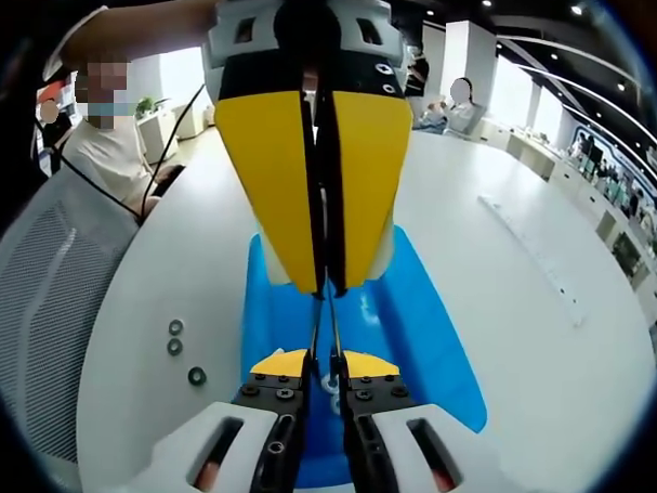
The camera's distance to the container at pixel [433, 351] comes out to five inches.
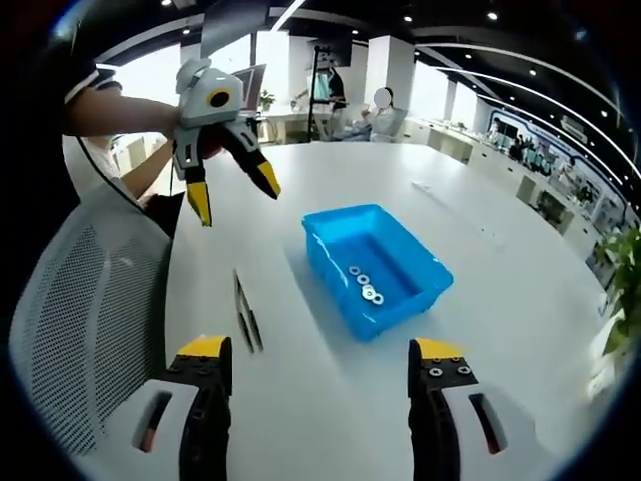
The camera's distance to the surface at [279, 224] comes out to fourteen inches.
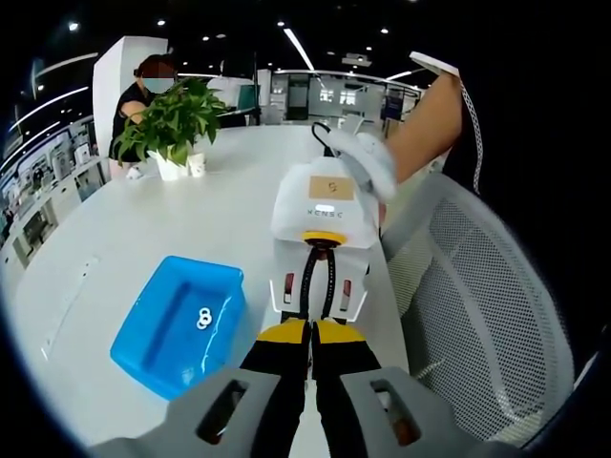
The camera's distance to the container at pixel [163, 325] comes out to seven inches.
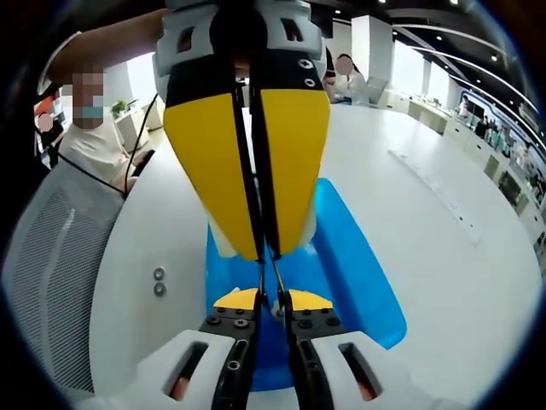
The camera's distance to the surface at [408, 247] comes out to seven inches.
